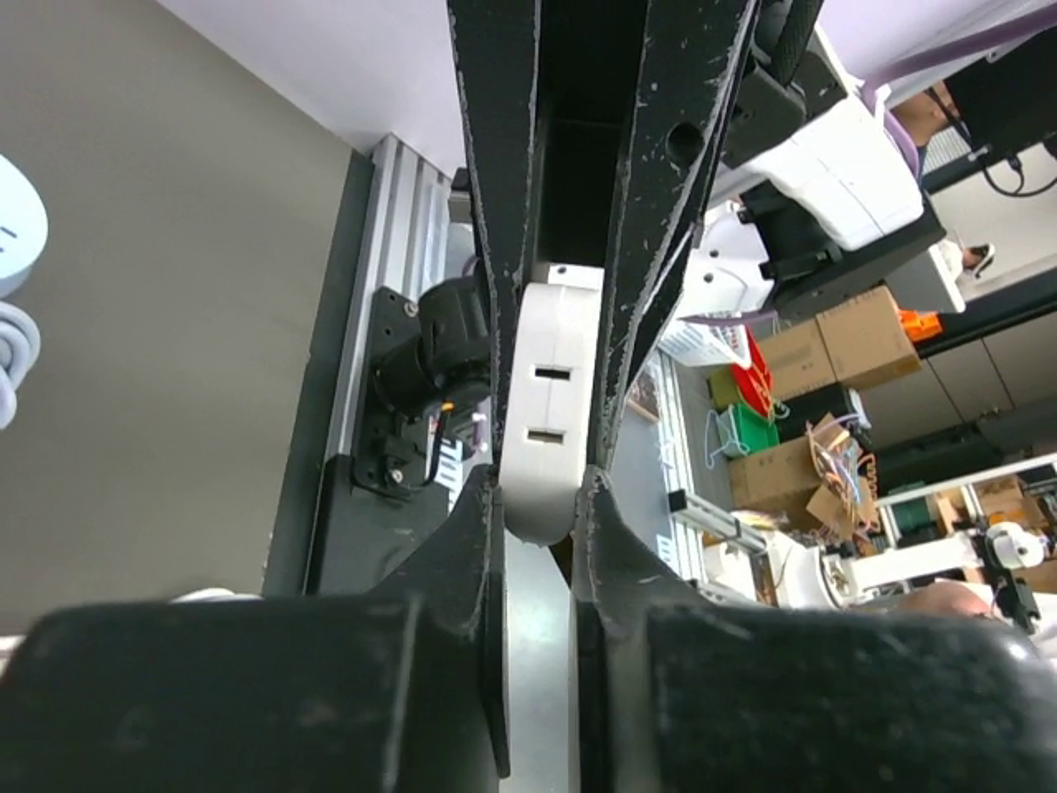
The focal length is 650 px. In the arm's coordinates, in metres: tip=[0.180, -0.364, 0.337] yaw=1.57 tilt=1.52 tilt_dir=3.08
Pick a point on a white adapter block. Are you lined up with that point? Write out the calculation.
White adapter block: pixel (549, 408)
Spot straight below the gripper: (88, 683)
Error right in the image ≈ -0.016 m (measured parallel to the ground, though from here the point appears right of the landing spot)
Error up in the image ≈ 0.003 m
Image right, in the arm's axes = (cos(yaw), sin(yaw)) = (cos(1.57), sin(1.57)) = (0.001, 1.000)
Image up, in the arm's axes = (-sin(yaw), cos(yaw)) = (-1.000, 0.001)
Move = error right × image right + error up × image up = -0.016 × (0.001, 1.000) + 0.003 × (-1.000, 0.001) = (-0.003, -0.016) m
Goal = tip + move = (0.180, -0.364) + (-0.003, -0.016) = (0.177, -0.380) m
Distance to move = √((-0.003)² + (-0.016)²) = 0.016 m
Lined up (within 0.02 m)? 0.016 < 0.02, so yes
